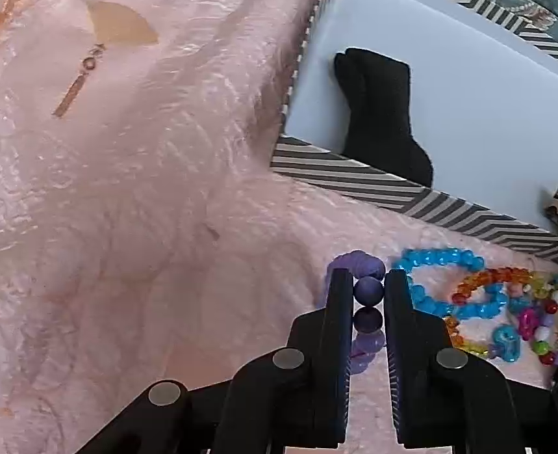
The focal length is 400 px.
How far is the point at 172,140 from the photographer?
0.18 m

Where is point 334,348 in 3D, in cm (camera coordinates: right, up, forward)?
(1.1, -2.5, 8.0)

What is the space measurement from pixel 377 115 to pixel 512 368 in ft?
0.56

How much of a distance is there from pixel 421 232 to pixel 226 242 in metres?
0.11

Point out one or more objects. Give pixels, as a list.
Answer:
- purple bead bracelet (364, 283)

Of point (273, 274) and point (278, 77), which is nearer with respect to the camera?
point (273, 274)

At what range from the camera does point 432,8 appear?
30.8cm

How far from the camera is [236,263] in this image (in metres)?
0.19

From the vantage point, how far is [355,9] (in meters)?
0.29

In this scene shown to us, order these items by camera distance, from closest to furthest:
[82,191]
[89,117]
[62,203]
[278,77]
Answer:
[82,191] → [62,203] → [89,117] → [278,77]

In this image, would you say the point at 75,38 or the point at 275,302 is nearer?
the point at 275,302

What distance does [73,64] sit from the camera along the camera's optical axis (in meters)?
0.23

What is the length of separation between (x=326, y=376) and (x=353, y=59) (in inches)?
8.30

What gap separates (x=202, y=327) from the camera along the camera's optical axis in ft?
0.59

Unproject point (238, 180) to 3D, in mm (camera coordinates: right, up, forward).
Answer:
(-22, 24, 212)

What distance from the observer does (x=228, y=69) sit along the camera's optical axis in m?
0.21

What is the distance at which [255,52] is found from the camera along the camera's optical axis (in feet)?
0.75

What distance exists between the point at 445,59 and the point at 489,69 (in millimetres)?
48
